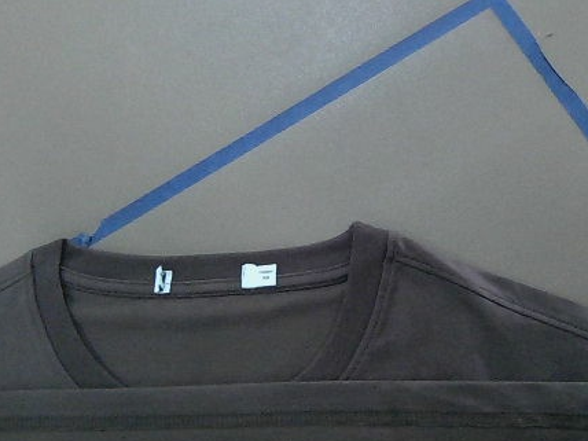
For this image, determine the depth of pixel 177,238. Round it.
Answer: 36 centimetres
How far off is pixel 385,212 from pixel 330,85? Round it.
Answer: 8 centimetres
How far is pixel 280,30 from where the picture was taken? Round it.
Answer: 38 centimetres
How far is pixel 385,212 from where the picture was taken? Round it.
Answer: 34 centimetres
